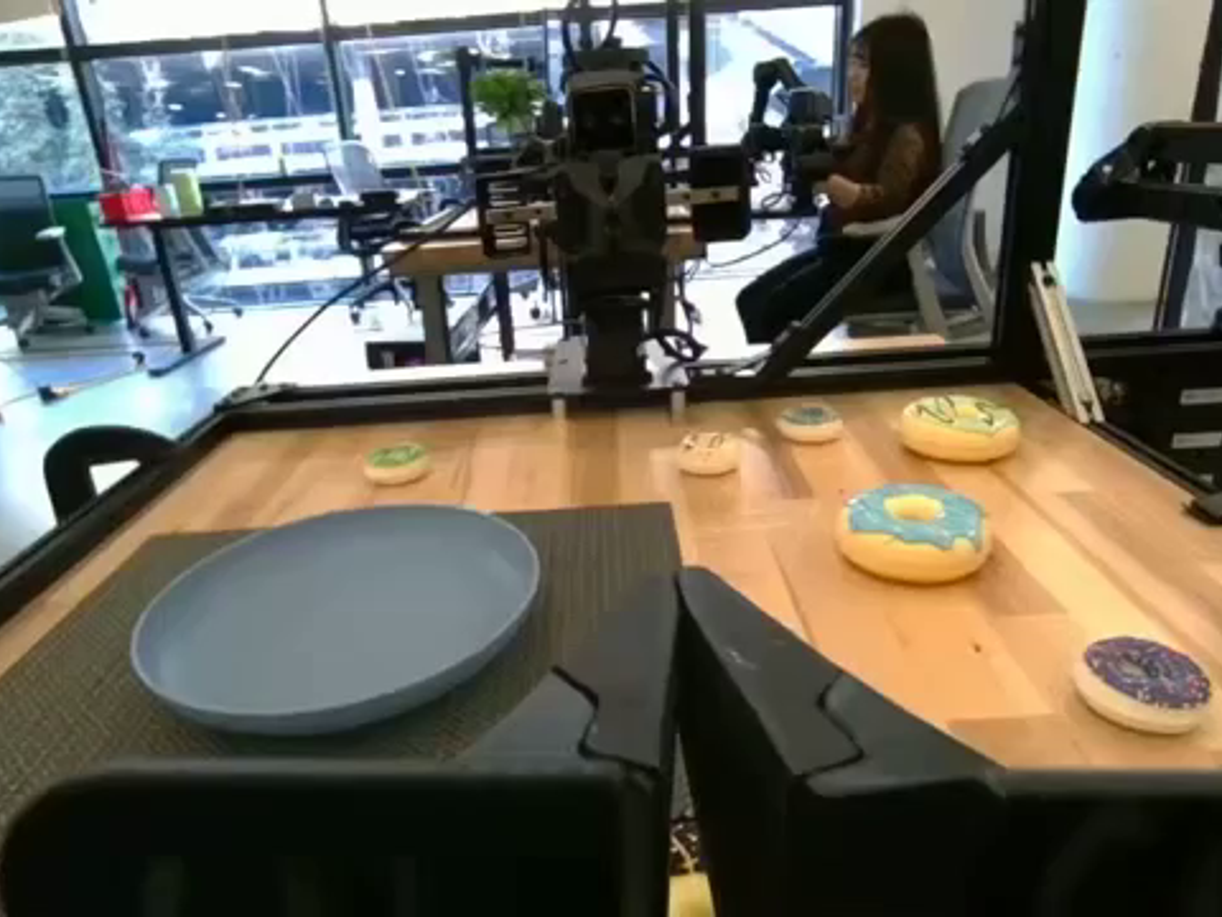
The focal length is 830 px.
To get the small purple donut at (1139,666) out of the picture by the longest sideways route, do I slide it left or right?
left
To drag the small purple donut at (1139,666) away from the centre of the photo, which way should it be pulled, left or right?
right
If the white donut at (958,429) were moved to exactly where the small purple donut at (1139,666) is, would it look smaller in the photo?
no
